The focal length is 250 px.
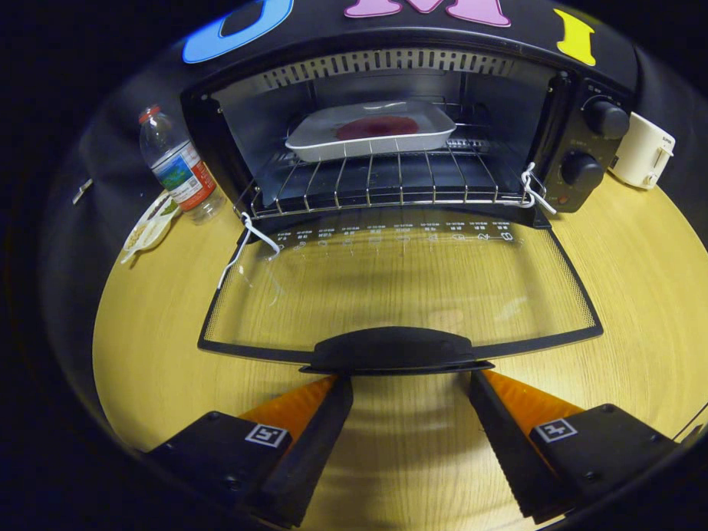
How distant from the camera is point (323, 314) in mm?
176

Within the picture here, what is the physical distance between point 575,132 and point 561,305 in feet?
0.523

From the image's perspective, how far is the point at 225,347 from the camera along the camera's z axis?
172mm

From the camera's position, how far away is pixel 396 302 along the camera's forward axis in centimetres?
17.1

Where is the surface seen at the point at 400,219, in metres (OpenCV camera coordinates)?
(0.040, -0.046, 0.209)

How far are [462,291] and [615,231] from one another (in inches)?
9.15

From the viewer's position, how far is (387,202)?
7.46 inches

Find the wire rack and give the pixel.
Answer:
(373,184)

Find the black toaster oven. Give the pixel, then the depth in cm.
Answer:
[588,142], 9.7 cm

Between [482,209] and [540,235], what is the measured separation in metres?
0.064

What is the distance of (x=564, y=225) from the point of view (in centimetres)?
18.1

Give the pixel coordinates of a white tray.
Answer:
(370, 130)

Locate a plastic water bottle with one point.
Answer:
(178,173)

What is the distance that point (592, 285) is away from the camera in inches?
5.45

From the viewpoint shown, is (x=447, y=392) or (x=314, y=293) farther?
(x=314, y=293)

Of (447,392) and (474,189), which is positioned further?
(474,189)

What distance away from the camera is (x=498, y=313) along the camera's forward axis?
0.150m

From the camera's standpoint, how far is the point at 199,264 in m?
0.238

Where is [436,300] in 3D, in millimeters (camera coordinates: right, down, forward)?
(58, 28, 165)

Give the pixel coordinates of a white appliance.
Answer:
(641, 152)

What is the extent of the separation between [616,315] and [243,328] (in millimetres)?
320

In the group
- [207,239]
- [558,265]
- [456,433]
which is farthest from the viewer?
[207,239]
